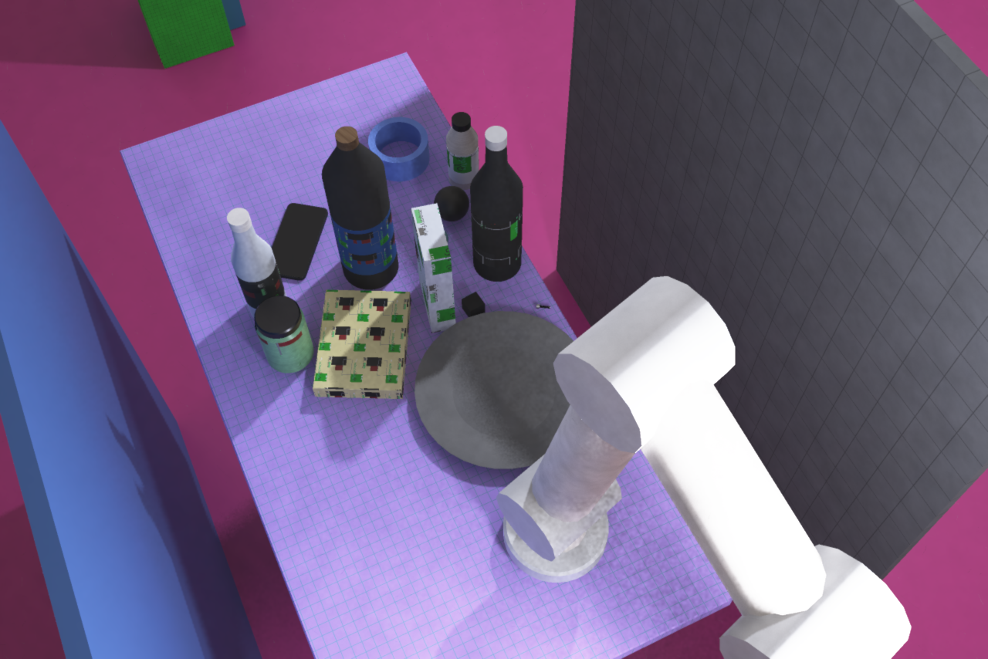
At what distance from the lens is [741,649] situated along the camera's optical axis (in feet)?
2.975

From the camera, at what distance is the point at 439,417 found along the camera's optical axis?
156.6cm

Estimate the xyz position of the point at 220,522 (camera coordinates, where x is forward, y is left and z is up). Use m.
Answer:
(2.486, 0.624, -0.439)

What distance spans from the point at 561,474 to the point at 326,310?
23.28 inches

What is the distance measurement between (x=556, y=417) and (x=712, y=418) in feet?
2.171

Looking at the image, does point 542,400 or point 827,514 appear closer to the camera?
point 542,400

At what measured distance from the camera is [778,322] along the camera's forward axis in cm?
179.3

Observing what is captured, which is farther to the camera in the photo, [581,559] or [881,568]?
[881,568]

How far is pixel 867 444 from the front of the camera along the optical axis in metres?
1.674

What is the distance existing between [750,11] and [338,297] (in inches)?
28.51

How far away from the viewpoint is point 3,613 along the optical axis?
7.812 ft

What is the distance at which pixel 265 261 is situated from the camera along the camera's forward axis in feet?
5.071

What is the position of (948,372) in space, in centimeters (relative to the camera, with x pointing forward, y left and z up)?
(140.7, -58.6, -5.5)

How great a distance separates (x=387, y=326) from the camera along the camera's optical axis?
162.6 cm

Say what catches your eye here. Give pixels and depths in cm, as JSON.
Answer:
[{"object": "block", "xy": [473, 305], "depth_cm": 164.7}, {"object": "bottle", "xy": [496, 212], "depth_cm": 154.6}]

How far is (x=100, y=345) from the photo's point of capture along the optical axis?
179.0 cm

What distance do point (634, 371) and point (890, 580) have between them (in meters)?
1.764

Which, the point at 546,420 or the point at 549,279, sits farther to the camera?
the point at 549,279
